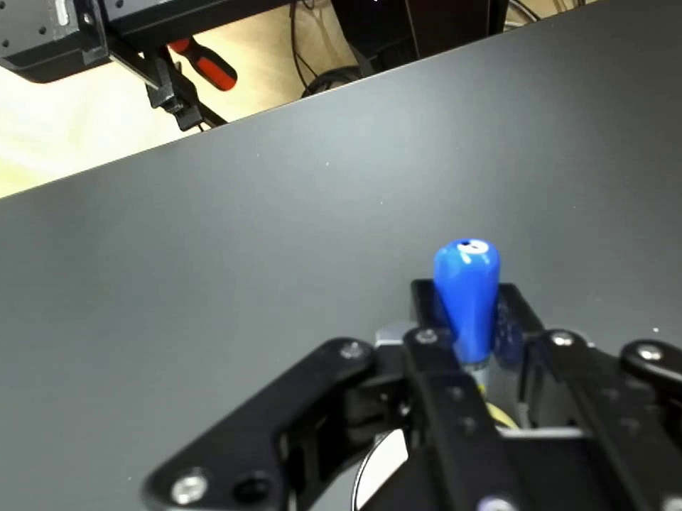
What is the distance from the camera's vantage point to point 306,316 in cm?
35.5

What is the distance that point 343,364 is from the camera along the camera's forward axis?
11.4cm

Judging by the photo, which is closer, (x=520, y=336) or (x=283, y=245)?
(x=520, y=336)

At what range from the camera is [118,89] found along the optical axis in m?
1.389

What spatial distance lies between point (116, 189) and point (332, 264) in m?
0.177

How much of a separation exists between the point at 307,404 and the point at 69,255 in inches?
14.33

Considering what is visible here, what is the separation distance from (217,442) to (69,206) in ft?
1.227

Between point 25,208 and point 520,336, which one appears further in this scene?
point 25,208

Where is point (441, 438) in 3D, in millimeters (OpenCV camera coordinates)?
(17, 30, 85)

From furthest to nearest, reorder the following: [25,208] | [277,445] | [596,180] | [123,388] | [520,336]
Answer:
[25,208], [123,388], [596,180], [520,336], [277,445]

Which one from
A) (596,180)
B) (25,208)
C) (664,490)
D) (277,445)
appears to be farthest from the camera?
(25,208)

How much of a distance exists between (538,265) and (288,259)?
0.165 metres

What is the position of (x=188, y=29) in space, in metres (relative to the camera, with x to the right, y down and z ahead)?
(-0.118, -0.176, 0.414)

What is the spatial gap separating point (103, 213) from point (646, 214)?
14.79 inches

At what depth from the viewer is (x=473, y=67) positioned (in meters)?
0.344

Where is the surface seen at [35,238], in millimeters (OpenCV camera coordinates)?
(-233, -13, 415)

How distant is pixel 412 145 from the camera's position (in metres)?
0.349

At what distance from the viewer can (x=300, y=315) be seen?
356 mm

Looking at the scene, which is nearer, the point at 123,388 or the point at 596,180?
the point at 596,180

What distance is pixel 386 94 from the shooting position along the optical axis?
1.171 ft

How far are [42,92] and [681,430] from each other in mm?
1667

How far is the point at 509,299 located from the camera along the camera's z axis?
0.494ft

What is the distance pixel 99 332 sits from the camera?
39.3 cm
